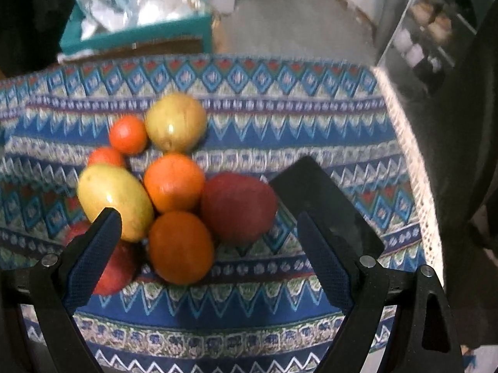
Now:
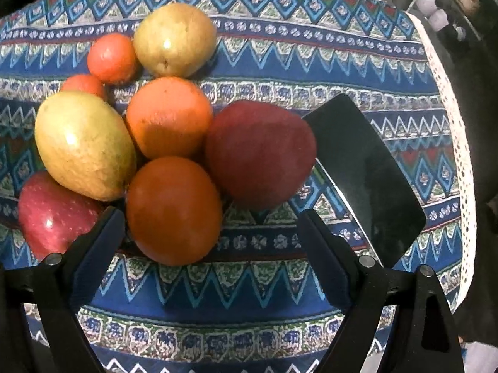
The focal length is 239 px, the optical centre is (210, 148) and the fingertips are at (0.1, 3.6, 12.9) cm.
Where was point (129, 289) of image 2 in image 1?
[147, 306]
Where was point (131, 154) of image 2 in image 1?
[150, 209]
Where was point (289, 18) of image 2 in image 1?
[265, 94]
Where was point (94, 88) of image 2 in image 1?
[117, 160]
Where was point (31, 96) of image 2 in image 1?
[60, 158]
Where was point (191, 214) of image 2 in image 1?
[192, 249]
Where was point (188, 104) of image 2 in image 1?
[188, 176]
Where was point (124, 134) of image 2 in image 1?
[145, 196]
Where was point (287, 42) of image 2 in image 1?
[263, 115]
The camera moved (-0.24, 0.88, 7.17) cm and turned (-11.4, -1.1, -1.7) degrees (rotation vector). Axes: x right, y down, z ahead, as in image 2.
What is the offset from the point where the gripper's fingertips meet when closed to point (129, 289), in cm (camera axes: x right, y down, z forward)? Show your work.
Same point in image 1: (147, 306)
Lens distortion: too large to triangulate
Depth by eye ~ 14.5 cm
Right of the camera ~ -5.9 cm
Down from the camera ~ 10.3 cm
Offset = (right, down, depth) - fingertips = (-5.9, 10.3, 14.5) - (0.1, 3.6, 12.9) = (-6.0, 6.7, 1.6) cm
Between the fingers? no
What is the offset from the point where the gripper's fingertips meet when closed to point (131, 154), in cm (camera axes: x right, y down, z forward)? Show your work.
Same point in image 1: (150, 209)
Lens distortion: small
With the camera's turn undone = (150, 209) rotated by (11.4, 1.1, 1.7) degrees = (156, 158)
Parallax in x = 156 - 131 = 25 px
Pixels from centre = 156 - 210 = -54 px
Depth = (focal length * move right - pixels from centre * move ahead) / parallax = (239 * (-0.24) - (-54) * 7.17) / 25 = (-57.36 - (-387.18)) / 25 = 329.82 / 25 = 13.2 cm
Right of the camera ~ -4.5 cm
Down from the camera ~ 0.4 cm
Offset = (right, down, depth) - fingertips = (-4.5, 0.4, 13.2) - (0.1, 3.6, 12.9) = (-4.6, -3.2, 0.3) cm
Between the fingers? no
